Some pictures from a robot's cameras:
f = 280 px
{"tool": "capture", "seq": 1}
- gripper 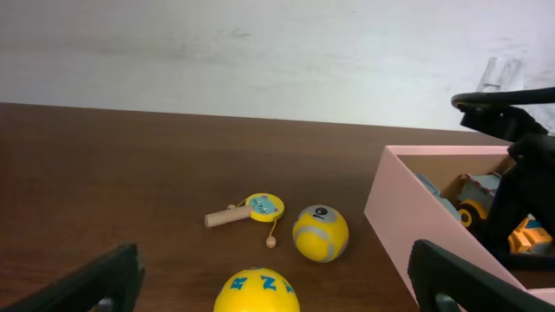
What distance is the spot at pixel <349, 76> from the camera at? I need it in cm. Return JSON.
{"estimate_cm": 58.5}
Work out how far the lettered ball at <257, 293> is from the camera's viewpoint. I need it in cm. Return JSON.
{"estimate_cm": 19.6}
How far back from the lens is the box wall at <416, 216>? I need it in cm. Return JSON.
{"estimate_cm": 27.3}
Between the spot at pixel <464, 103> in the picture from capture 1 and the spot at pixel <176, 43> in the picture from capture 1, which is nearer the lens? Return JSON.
{"estimate": "spot at pixel <464, 103> in the picture from capture 1"}
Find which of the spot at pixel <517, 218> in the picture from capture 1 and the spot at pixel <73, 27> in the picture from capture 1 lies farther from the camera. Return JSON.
{"estimate": "spot at pixel <73, 27> in the picture from capture 1"}
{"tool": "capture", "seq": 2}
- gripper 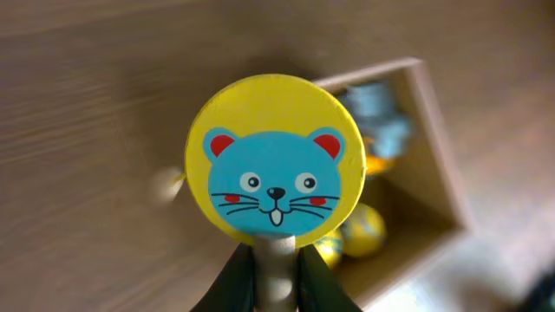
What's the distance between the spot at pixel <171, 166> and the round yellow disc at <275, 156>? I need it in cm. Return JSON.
{"estimate_cm": 22.7}
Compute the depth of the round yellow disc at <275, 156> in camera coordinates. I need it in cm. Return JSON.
{"estimate_cm": 7.5}
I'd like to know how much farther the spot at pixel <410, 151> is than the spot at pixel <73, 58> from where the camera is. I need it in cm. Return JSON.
{"estimate_cm": 6.1}
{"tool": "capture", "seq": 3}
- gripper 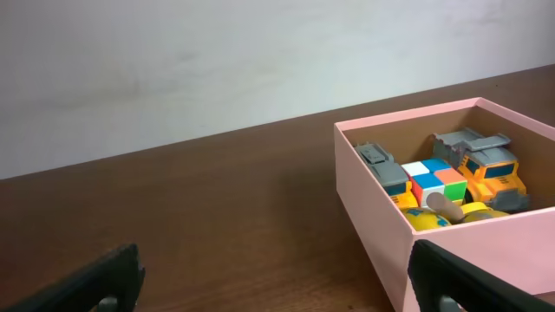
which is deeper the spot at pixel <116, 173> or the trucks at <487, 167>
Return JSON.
{"estimate": "spot at pixel <116, 173>"}
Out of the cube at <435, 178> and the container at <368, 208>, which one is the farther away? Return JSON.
{"estimate": "cube"}
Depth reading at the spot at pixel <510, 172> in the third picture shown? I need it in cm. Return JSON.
{"estimate_cm": 29.4}
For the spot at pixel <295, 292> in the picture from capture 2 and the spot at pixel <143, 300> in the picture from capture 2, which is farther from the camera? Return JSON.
{"estimate": "spot at pixel <143, 300> in the picture from capture 2"}
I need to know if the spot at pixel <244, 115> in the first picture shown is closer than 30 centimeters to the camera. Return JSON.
{"estimate": false}
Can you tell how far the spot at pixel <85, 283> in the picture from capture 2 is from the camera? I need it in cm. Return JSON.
{"estimate_cm": 24.0}
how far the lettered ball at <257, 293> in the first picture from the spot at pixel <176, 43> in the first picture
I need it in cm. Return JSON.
{"estimate_cm": 49.0}
